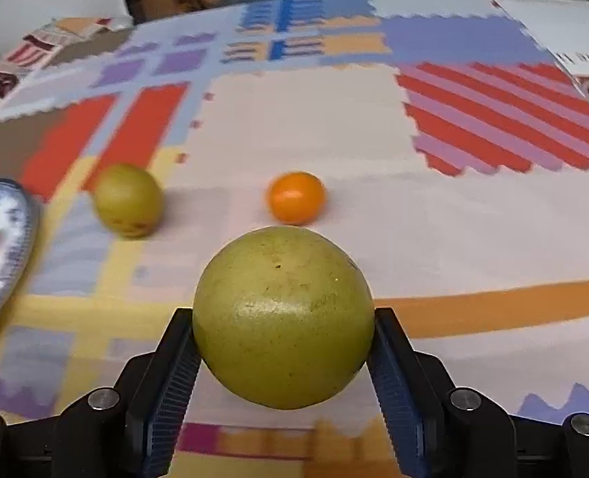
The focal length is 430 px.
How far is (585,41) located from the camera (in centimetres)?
41.1

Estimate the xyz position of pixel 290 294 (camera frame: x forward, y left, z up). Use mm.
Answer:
(95, 1, -12)

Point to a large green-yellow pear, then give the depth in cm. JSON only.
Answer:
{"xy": [282, 316], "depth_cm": 9.4}

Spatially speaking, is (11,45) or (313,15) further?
(11,45)

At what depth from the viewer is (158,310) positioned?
9.35 inches

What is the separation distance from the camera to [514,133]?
304mm

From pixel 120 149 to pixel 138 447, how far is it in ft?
1.113

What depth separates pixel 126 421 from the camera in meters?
0.070

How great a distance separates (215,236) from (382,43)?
311mm

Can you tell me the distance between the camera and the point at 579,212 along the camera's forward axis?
9.53 inches

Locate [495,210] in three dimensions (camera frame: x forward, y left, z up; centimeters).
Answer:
(25.5, -13.1, 1.6)

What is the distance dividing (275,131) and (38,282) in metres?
0.219

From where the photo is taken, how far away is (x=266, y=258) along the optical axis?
0.101 meters

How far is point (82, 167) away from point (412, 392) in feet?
1.168

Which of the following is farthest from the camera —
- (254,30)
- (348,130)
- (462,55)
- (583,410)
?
(254,30)

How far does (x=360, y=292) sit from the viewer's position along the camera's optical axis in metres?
0.105

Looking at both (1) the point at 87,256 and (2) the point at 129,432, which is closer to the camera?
(2) the point at 129,432

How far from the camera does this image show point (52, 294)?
0.829ft
